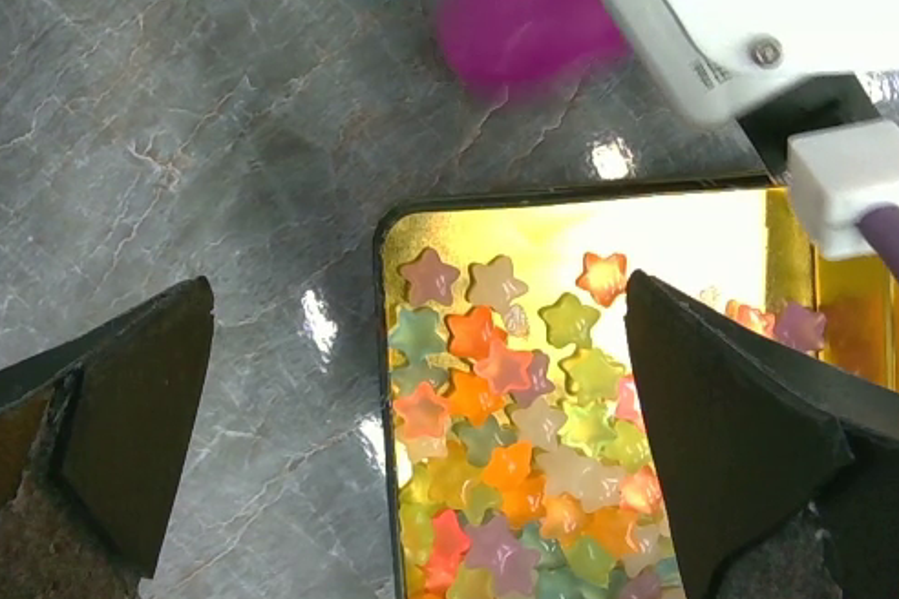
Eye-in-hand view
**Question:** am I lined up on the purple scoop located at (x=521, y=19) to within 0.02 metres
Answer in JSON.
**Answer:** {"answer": false}

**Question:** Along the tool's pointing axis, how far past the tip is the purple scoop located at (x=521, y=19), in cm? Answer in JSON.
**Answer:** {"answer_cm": 12}

